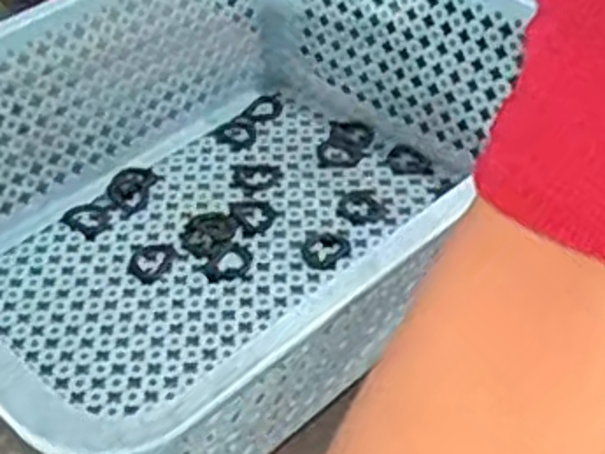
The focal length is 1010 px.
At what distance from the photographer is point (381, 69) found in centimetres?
68.4

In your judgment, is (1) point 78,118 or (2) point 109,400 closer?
(2) point 109,400

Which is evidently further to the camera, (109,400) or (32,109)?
(32,109)

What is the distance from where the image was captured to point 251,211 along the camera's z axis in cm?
62.9

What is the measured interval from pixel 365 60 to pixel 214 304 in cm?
21.9

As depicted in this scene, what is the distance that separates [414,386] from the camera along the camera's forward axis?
30.5cm

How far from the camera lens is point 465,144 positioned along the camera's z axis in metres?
0.655

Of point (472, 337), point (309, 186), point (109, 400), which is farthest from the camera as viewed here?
point (309, 186)

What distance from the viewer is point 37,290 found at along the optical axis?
0.578 meters

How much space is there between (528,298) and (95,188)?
39.8 cm

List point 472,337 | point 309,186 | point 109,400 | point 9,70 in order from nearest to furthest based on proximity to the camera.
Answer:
point 472,337 < point 109,400 < point 9,70 < point 309,186

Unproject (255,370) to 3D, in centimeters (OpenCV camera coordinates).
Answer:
(-1.8, 5.3, 37.6)

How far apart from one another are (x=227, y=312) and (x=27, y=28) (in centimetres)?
20.4

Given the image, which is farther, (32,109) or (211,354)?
(32,109)

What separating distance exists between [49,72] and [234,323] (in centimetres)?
19.2

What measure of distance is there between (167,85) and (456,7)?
0.638 feet

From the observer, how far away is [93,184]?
2.115ft

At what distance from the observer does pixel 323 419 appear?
49.6cm

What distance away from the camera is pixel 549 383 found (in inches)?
11.88

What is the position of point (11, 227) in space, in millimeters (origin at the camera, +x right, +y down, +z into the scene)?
(-178, 0, 609)

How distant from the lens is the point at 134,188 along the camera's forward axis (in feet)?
2.133

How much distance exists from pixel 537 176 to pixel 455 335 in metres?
0.054

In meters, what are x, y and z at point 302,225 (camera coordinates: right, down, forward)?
(0.000, -0.001, 0.621)
